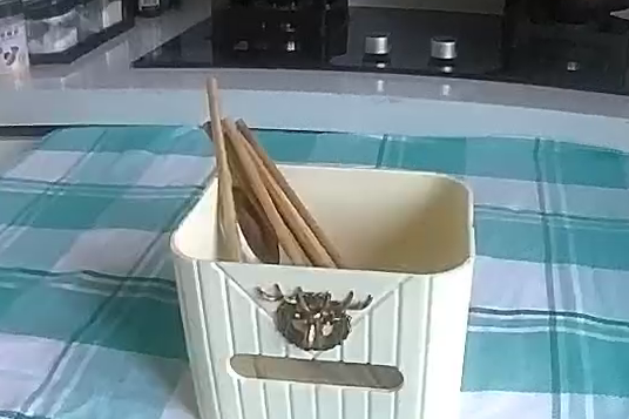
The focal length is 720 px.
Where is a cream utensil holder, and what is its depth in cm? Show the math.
Pixel: (352, 356)
Endpoints: (178, 294), (467, 316)
Apparent size = √((467 - 178)² + (316 - 294)²) = 290 px
True size ≈ 15.5 cm
Distance from the camera = focal length × true size / apparent size = 720 × 15.5 / 290 = 38.5 cm
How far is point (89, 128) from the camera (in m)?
0.84
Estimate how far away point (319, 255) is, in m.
0.45
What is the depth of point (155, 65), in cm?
90.0
